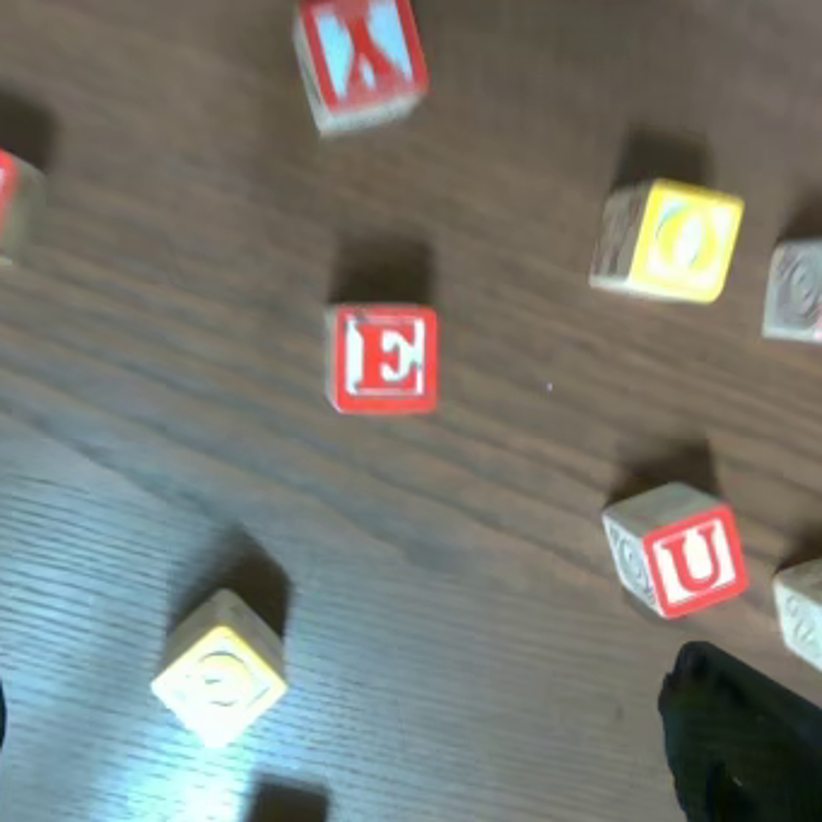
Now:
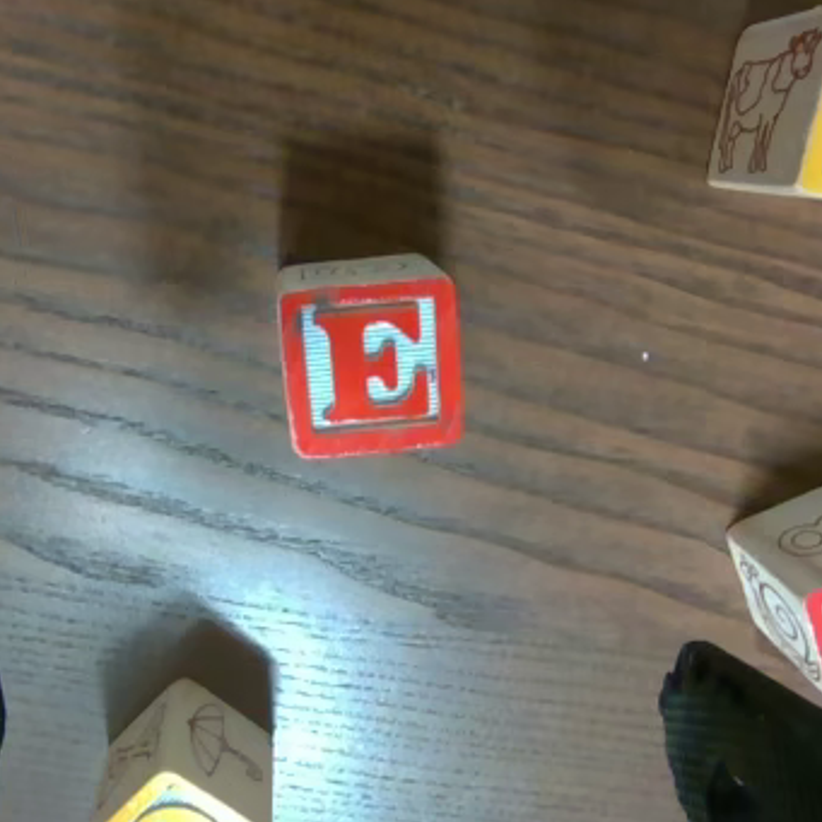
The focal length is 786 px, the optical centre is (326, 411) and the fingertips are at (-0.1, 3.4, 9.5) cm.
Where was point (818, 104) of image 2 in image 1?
[639, 235]
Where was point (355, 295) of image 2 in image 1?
[380, 313]
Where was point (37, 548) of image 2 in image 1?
[140, 480]
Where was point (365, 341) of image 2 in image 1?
[383, 342]
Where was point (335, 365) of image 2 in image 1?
[364, 355]
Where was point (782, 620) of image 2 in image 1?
[633, 565]
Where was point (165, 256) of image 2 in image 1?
[257, 293]
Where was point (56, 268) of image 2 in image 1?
[188, 294]
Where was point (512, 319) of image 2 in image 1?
[468, 354]
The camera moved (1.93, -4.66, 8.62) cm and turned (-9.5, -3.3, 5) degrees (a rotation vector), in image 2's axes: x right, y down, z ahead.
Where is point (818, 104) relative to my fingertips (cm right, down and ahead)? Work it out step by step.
Same point in image 1: (639, 235)
Lens distortion: small
Without the rotation = (639, 235) rotated by (9.5, 3.3, -5) degrees = (689, 53)
Parallax in x = 689 - 818 = -129 px
Pixels from centre = 689 - 326 = 363 px
Depth = (focal length * move right - pixels from centre * move ahead) / parallax = (786 * 1.93 - 363 * 8.62) / (-129) = (1516.98 - 3129.06) / (-129) = -1612.08 / (-129) = 12.5 cm
Right of the camera = (x - centre x) * depth / focal length = (818 - 326) * 12.5 / 786 = 7.8 cm
Down from the camera = (y - centre y) * depth / focal length = (104 - 411) * 12.5 / 786 = -4.9 cm
From the fingertips = (right, down, depth) - fingertips = (7.8, -4.9, 12.5) - (-0.1, 3.4, 9.5) = (7.9, -8.3, 3.0) cm
Between the fingers? no
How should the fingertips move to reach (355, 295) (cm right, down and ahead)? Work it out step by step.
Same point in image 1: (380, 313)
Lens distortion: small
Without the rotation = (380, 313) rotated by (9.5, 3.3, -5) degrees = (414, 169)
Parallax in y = 169 - 295 = -126 px
Pixels from centre = 169 - 411 = -242 px
Depth = (focal length * move down - pixels from centre * move ahead) / parallax = (786 * (-4.66) - (-242) * 8.62) / (-126) = (-3662.76 - (-2086.04)) / (-126) = -1576.72 / (-126) = 12.5 cm
Right of the camera = (x - centre x) * depth / focal length = (355 - 326) * 12.5 / 786 = 0.5 cm
Down from the camera = (y - centre y) * depth / focal length = (295 - 411) * 12.5 / 786 = -1.8 cm
From the fingertips = (right, down, depth) - fingertips = (0.5, -1.8, 12.5) - (-0.1, 3.4, 9.5) = (0.6, -5.2, 3.0) cm
Between the fingers? no
